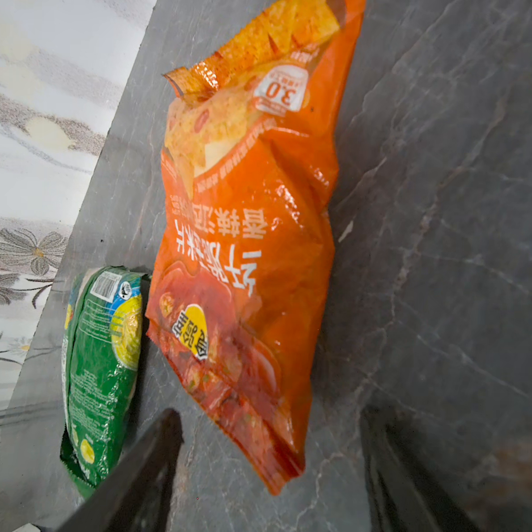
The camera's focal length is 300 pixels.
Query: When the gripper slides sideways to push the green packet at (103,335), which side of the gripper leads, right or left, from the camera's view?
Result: left
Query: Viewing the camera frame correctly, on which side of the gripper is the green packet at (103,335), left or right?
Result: left
